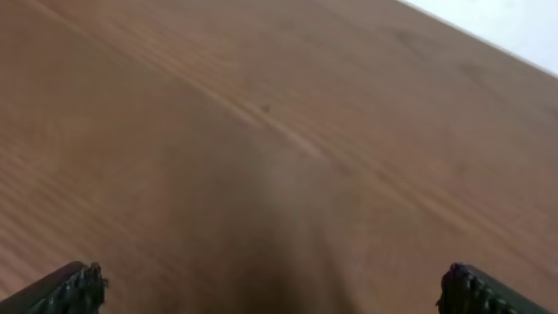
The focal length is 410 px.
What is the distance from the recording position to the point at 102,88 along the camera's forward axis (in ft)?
0.934

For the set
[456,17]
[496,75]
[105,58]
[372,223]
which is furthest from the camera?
[456,17]

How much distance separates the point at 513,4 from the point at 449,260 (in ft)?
1.249

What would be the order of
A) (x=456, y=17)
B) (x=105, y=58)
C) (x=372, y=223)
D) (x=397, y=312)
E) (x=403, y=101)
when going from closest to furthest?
(x=397, y=312), (x=372, y=223), (x=105, y=58), (x=403, y=101), (x=456, y=17)

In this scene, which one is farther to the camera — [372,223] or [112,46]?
[112,46]

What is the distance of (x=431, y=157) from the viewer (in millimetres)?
346

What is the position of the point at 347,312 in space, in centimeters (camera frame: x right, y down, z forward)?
(3.8, 8.6, 23.2)

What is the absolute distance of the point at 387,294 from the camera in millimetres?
247

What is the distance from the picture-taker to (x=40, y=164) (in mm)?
234

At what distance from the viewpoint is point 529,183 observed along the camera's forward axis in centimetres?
36.3

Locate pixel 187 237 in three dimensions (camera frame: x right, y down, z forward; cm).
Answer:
(-5.2, 4.5, 23.2)

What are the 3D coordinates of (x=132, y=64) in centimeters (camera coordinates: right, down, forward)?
(-11.3, -7.1, 31.1)

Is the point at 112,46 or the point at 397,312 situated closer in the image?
the point at 397,312

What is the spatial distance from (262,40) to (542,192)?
0.284 m

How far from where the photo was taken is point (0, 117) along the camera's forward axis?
9.67 inches

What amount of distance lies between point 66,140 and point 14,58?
0.085 m

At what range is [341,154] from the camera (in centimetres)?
31.5

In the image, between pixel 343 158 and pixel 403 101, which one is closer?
pixel 343 158

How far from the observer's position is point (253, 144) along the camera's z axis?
294 mm

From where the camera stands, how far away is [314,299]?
231 millimetres

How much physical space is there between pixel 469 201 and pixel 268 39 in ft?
0.742

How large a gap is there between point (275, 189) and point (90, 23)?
208mm
